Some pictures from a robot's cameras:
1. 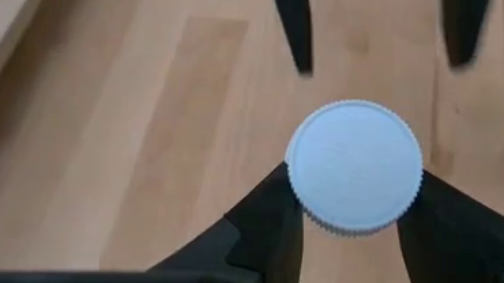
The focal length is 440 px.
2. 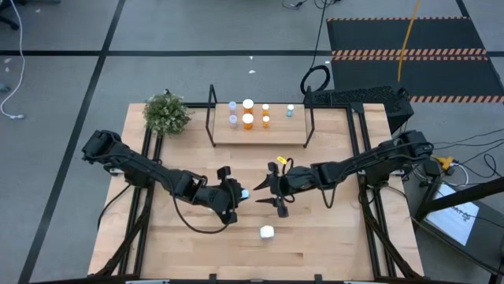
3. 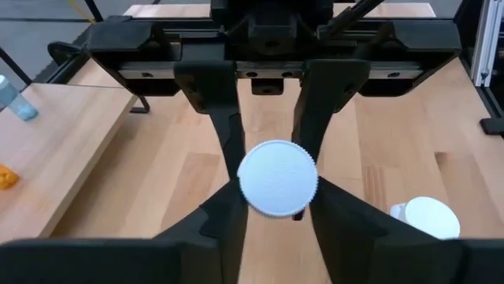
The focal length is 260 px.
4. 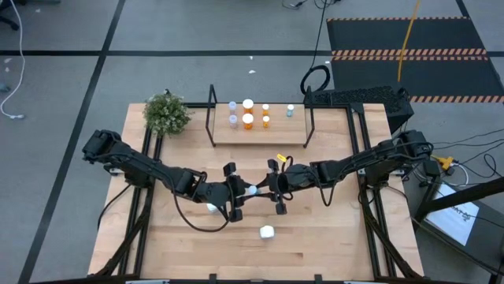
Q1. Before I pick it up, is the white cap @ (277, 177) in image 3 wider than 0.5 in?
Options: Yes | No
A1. Yes

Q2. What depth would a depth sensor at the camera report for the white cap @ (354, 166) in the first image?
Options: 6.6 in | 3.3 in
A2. 3.3 in

